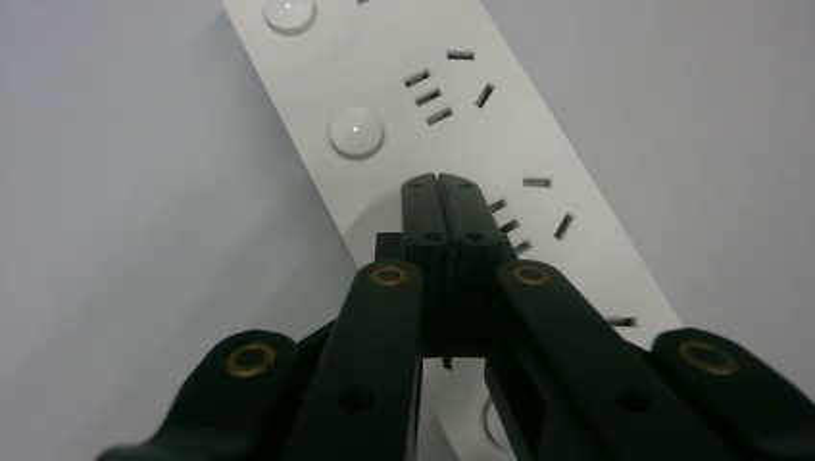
The white power strip seen at (x=400, y=89) — depth?
Approximately 11.6 centimeters
Please report the distance between the lens and the round white button seen at (x=358, y=127).
Approximately 11.2 centimeters
What gripper opening do I need for the round white button seen at (x=358, y=127)?
Approximately 1.4 centimeters
Next, the distance between the round white button seen at (x=358, y=127) and the white power strip seen at (x=400, y=89).
Approximately 1.7 centimeters
